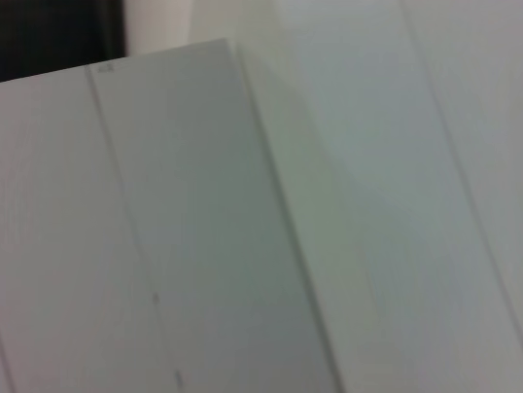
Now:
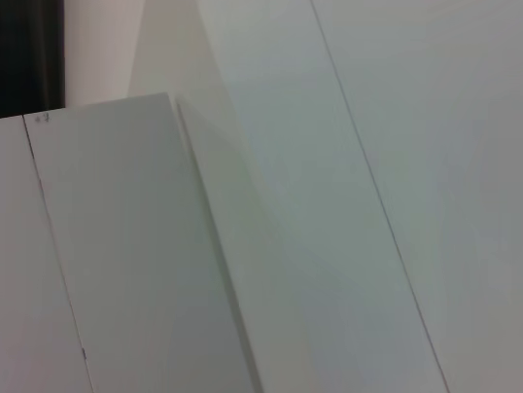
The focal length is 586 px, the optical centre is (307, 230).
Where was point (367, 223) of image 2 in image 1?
[439, 172]
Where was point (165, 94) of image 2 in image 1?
[225, 40]
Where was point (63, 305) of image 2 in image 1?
[133, 253]
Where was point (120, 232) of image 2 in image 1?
[184, 182]
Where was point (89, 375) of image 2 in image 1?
[159, 319]
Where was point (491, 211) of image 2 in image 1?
out of view
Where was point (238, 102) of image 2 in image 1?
[300, 46]
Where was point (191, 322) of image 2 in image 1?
[254, 270]
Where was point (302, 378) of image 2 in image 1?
[366, 329]
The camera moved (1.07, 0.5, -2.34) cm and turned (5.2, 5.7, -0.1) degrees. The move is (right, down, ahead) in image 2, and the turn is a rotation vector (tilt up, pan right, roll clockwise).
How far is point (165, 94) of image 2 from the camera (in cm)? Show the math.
Same point in image 1: (225, 40)
Lens distortion: small
With the camera's turn undone = (225, 40) rotated by (-5.2, -5.7, 0.1) degrees = (168, 94)
Disparity in x = 168 - 165 = 3 px, too small to triangulate
Depth by eye ≈ 161.2 cm
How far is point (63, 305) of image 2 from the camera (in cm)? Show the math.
Same point in image 1: (133, 253)
Lens distortion: small
With the camera's turn undone = (133, 253) rotated by (-5.2, -5.7, 0.1) degrees = (66, 308)
Disparity in x = 66 - 63 = 3 px, too small to triangulate
Depth by eye ≈ 144.8 cm
